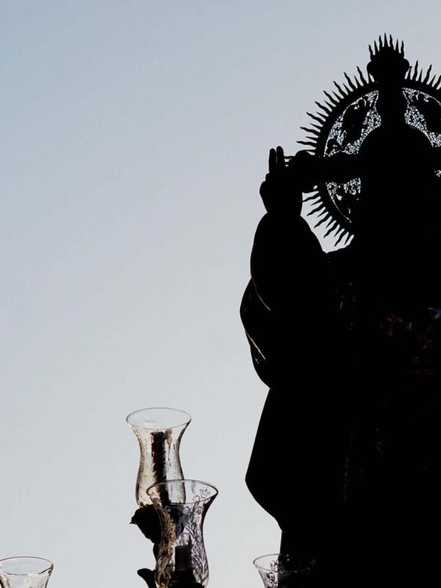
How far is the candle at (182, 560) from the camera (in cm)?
946.7
